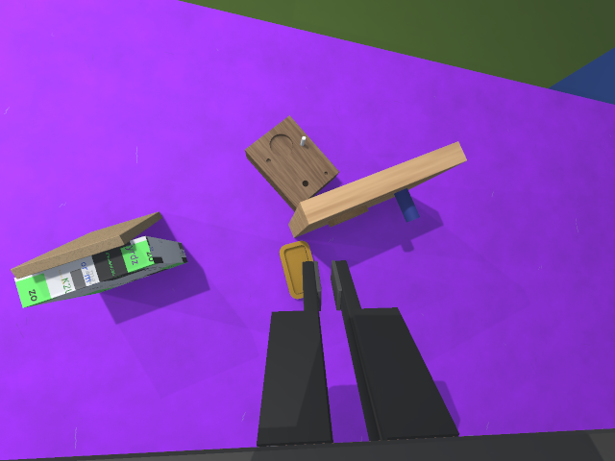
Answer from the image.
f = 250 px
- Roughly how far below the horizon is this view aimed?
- About 79°.
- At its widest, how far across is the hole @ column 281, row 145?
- About 3.4cm.
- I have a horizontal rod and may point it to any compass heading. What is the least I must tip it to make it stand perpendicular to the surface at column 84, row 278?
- About 90°.
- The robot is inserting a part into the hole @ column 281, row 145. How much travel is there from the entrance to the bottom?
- About 0.5cm.
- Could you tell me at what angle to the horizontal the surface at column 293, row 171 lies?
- About 0°.
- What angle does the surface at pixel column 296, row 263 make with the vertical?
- About 90°.
